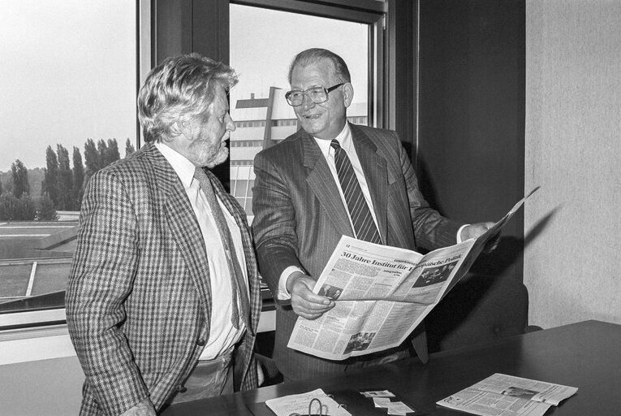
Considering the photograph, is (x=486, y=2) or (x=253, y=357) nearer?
(x=253, y=357)

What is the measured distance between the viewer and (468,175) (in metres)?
3.61

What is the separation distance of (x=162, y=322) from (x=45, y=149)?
1.40 meters

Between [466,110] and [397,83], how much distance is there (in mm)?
430

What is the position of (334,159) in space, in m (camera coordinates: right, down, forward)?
(0.08, -0.17, 2.18)

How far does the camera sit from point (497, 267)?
11.6 ft

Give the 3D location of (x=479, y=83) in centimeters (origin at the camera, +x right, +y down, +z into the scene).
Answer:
(97, -72, 355)

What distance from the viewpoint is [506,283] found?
9.35 feet

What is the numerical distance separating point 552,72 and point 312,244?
2018mm

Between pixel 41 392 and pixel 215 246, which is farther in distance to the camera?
pixel 41 392

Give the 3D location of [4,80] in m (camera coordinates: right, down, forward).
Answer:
(-1.28, -0.54, 2.58)

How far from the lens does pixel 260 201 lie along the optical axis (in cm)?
211

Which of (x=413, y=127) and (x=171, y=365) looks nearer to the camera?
(x=171, y=365)

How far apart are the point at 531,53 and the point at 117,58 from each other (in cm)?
223

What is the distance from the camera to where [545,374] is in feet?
5.95

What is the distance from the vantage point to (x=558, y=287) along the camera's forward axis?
3.34 m

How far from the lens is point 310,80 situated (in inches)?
85.4

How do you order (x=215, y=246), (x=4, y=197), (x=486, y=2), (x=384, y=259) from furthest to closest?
(x=486, y=2), (x=4, y=197), (x=215, y=246), (x=384, y=259)

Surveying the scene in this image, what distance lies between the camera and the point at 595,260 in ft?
10.3

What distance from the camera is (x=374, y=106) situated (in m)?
3.67

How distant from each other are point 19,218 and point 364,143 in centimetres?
151

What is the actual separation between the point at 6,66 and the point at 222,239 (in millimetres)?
1465

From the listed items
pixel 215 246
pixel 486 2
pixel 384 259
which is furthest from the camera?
pixel 486 2
